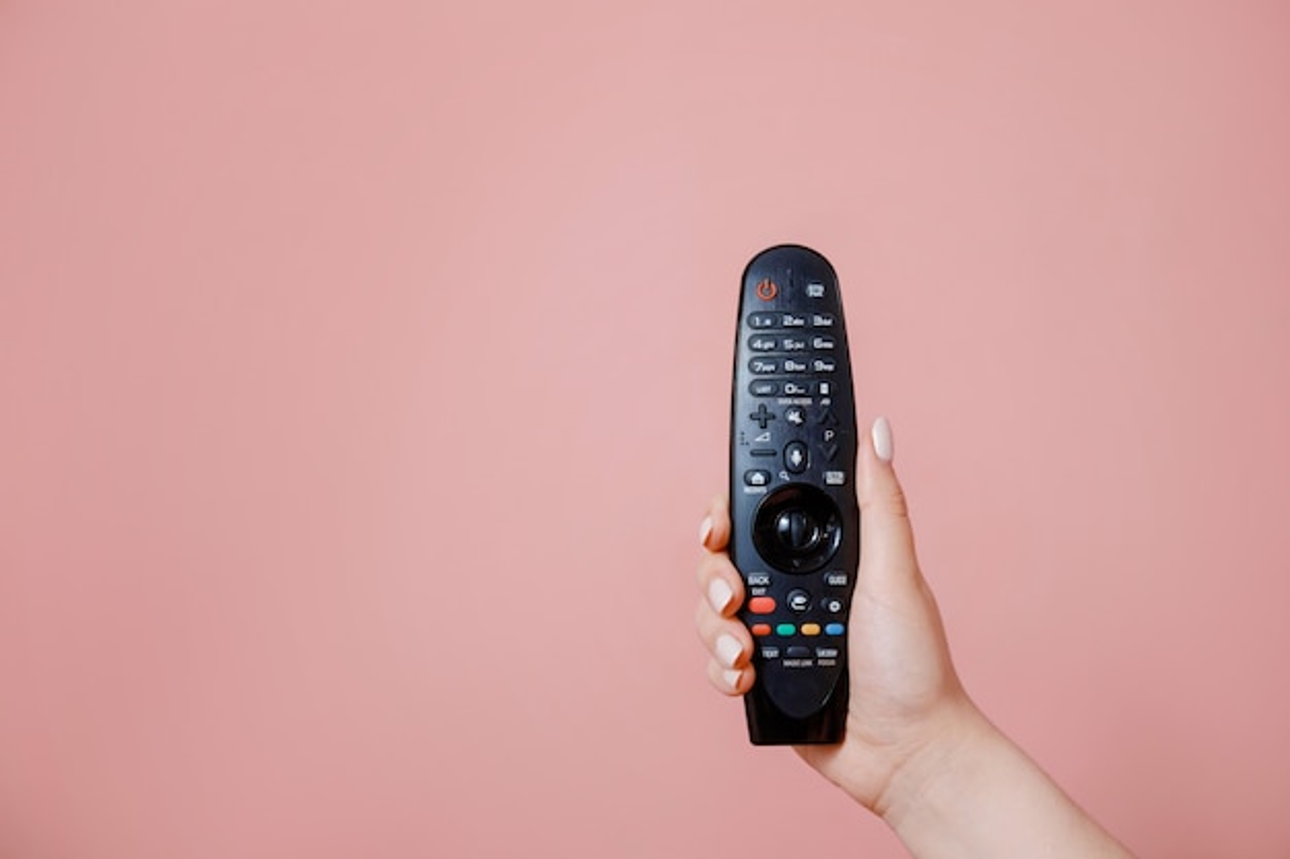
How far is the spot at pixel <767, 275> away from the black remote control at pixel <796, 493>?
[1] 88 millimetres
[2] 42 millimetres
1
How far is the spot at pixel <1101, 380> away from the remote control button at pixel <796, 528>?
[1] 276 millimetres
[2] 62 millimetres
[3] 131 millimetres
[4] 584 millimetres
1
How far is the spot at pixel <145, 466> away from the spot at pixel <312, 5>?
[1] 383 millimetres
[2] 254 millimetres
2
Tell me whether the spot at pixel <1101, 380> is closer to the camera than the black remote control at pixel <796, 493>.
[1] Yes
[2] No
2
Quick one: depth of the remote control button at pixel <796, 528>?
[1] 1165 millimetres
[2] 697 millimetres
2
